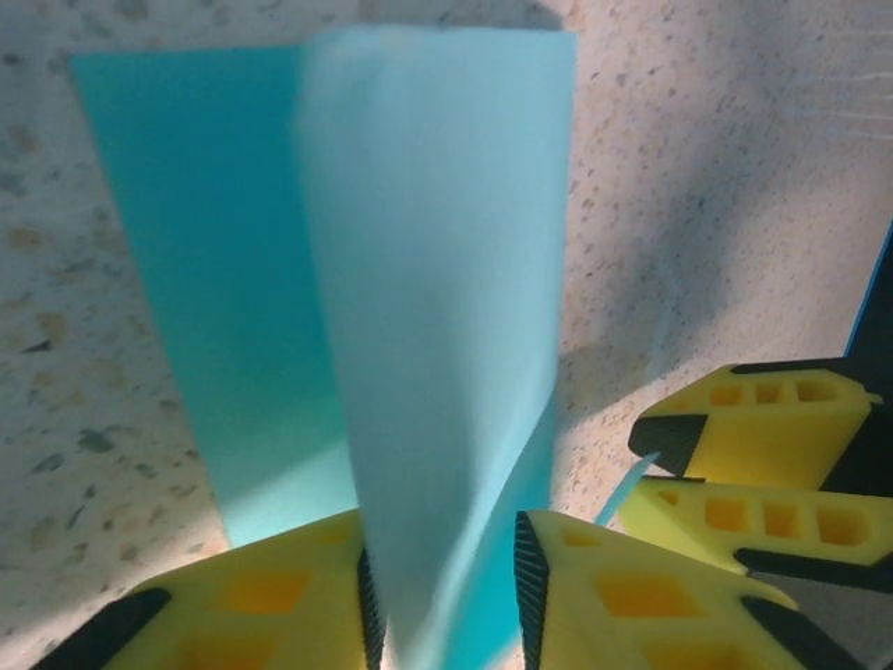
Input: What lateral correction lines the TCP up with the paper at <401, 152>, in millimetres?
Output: That's 10 mm left.
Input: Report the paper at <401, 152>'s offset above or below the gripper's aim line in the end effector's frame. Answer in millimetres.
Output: It's 58 mm up.
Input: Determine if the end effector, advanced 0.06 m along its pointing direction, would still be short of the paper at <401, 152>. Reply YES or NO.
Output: NO.
